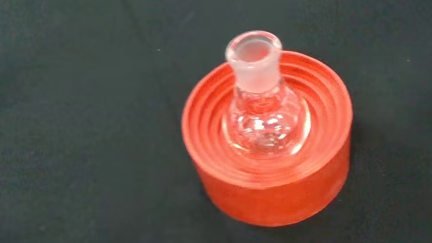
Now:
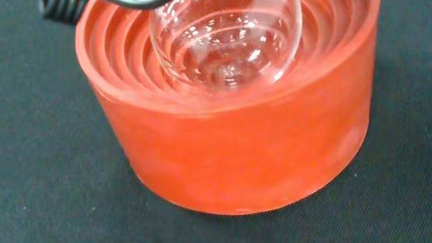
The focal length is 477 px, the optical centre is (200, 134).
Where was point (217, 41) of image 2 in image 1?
[262, 134]
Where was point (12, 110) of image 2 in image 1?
[125, 153]
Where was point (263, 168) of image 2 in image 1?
[289, 206]
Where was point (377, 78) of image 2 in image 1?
[355, 137]
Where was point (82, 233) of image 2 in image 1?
[185, 235]
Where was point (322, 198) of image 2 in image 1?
[321, 216]
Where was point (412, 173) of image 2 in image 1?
[372, 201]
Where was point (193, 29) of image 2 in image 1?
[250, 130]
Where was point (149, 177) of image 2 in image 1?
[223, 205]
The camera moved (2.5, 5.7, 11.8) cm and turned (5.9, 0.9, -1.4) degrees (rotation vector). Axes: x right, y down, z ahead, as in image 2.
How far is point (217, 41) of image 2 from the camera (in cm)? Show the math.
In image 1: (262, 134)
Lens distortion: small
Corrected for the turn = (262, 134) rotated by (-5.9, -0.9, 1.4) degrees = (254, 185)
Disparity in y = 185 - 41 = 144 px
Pixels from centre = 185 - 134 = 51 px
Depth = (focal length * move down - pixels from centre * move ahead) / disparity = (477 * 5.7 - 51 * 11.8) / 144 = (2718.9 - 601.8) / 144 = 2117.1 / 144 = 14.7 cm
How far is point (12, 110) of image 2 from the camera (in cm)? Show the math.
In image 1: (125, 153)
Lens distortion: small
Corrected for the turn = (125, 153) rotated by (-5.9, -0.9, 1.4) degrees = (116, 201)
Disparity in x = 116 - 12 = 104 px
Pixels from centre = 116 - 200 = -84 px
Depth = (focal length * move right - pixels from centre * move ahead) / disparity = (477 * 2.5 - (-84) * 11.8) / 104 = (1192.5 - (-991.2)) / 104 = 2183.7 / 104 = 21.0 cm
